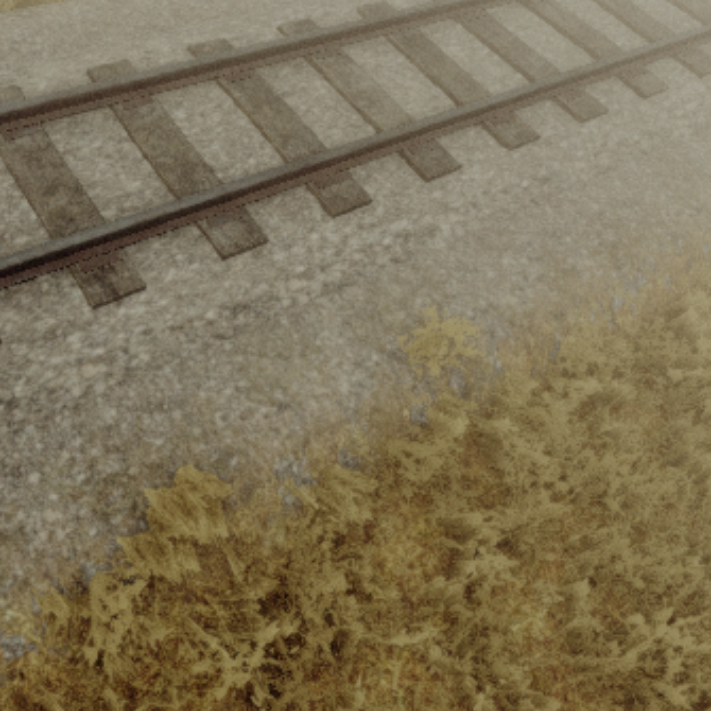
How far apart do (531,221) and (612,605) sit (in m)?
3.27

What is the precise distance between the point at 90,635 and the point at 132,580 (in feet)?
1.66

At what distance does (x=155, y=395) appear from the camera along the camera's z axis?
454 centimetres

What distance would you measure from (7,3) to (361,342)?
549 centimetres

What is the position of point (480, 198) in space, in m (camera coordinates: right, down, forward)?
(1.09, -1.45, 6.41)

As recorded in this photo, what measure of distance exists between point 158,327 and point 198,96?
8.64 feet

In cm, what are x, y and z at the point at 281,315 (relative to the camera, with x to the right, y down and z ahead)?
(-60, -32, 521)

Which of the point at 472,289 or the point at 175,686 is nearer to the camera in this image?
the point at 175,686

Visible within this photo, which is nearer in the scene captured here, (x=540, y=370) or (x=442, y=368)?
(x=442, y=368)

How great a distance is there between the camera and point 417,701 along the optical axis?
457cm

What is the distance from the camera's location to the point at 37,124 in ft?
17.4

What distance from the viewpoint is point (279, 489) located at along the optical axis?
183 inches

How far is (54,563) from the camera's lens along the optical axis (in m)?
3.84

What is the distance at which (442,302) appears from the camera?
5733 millimetres

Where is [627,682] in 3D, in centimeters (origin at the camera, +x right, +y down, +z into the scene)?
(167, 206, 479)

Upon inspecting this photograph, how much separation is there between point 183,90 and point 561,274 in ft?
12.5

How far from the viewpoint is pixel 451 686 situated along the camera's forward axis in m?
4.69

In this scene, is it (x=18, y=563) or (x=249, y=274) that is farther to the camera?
(x=249, y=274)

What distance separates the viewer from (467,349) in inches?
201

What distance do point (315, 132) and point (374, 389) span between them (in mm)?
2626

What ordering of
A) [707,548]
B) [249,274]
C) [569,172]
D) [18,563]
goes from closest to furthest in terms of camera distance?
[18,563] → [249,274] → [707,548] → [569,172]

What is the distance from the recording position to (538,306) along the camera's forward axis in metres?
6.08

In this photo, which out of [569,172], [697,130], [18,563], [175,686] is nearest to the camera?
[18,563]
